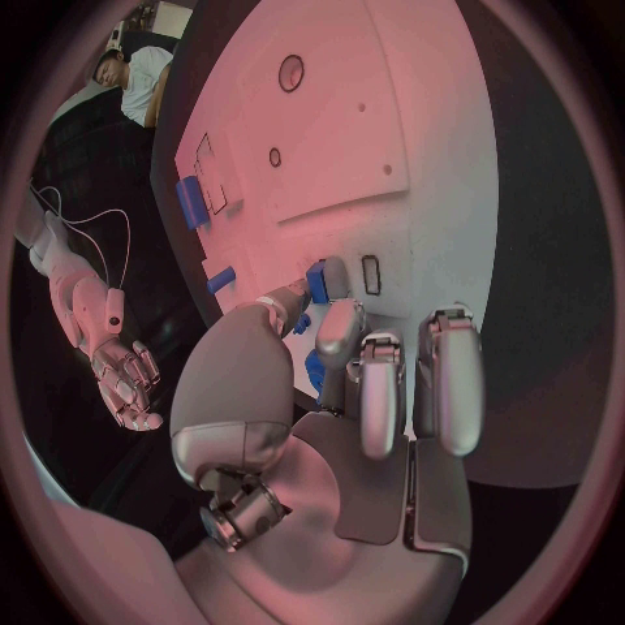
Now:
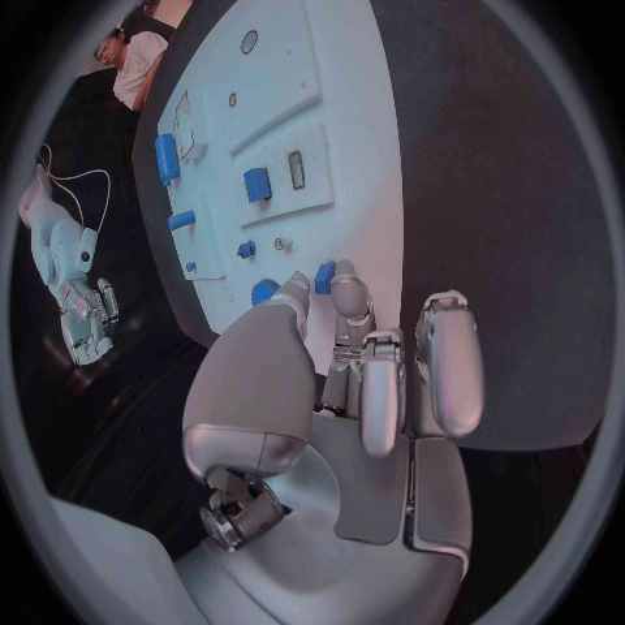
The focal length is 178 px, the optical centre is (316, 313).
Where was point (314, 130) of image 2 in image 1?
[397, 236]
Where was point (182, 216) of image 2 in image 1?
[221, 276]
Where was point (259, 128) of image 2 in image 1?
[320, 209]
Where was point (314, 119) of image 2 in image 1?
[395, 214]
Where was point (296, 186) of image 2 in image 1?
[369, 291]
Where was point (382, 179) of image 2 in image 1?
[464, 303]
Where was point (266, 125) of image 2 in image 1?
[329, 208]
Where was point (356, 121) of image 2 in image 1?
[448, 234]
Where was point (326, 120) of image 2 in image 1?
[411, 222]
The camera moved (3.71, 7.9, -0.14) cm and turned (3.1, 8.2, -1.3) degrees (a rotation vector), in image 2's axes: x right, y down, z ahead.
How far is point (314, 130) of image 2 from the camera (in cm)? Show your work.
In image 1: (397, 236)
Lens distortion: too large to triangulate
Depth ≈ 10.7 cm
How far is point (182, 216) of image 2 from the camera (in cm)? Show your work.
In image 1: (221, 276)
Lens distortion: too large to triangulate
Depth ≈ 19.3 cm
